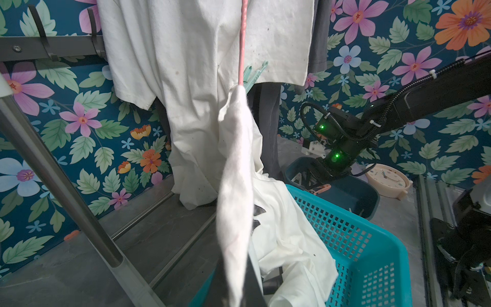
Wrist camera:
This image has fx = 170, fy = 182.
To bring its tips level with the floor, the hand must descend 317 mm.
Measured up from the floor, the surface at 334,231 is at 57 mm.
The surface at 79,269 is 0 mm above the floor.
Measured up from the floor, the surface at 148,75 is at 334 mm.
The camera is 412 mm above the floor.
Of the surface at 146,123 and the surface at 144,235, the surface at 146,123 is higher.
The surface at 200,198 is 55 mm above the floor.
